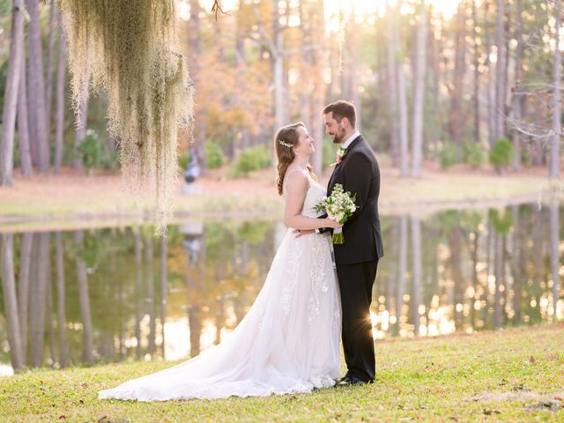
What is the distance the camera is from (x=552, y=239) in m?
22.4

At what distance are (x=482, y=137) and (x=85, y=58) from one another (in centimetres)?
7356

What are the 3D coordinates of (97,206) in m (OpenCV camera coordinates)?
(-6.54, -0.17, 27.64)

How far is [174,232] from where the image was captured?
24.2 meters

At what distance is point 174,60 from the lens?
23.9ft

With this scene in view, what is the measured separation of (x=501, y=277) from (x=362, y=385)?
1105 cm

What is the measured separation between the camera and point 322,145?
39344 mm

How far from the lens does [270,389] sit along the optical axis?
249 inches

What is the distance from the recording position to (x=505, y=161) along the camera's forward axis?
42750 mm

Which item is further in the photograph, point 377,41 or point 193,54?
point 377,41

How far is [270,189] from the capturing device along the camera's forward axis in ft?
109

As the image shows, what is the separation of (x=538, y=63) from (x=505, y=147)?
51.8ft

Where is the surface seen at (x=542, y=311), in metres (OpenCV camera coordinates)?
(4.42, 1.70, 13.24)

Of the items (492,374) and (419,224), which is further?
(419,224)

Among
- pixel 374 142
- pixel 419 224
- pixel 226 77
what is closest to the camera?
pixel 419 224

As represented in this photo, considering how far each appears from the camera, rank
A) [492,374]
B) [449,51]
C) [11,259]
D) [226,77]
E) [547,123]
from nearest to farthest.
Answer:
1. [492,374]
2. [11,259]
3. [226,77]
4. [547,123]
5. [449,51]

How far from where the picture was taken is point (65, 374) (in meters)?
8.03

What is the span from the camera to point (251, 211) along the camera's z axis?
97.7ft

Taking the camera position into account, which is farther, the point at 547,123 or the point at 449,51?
the point at 449,51

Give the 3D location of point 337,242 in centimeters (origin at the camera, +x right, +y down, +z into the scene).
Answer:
(47, 26, 652)

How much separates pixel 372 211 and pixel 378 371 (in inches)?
64.4

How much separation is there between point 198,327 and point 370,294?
6.00 m

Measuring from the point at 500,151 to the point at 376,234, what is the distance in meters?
37.8
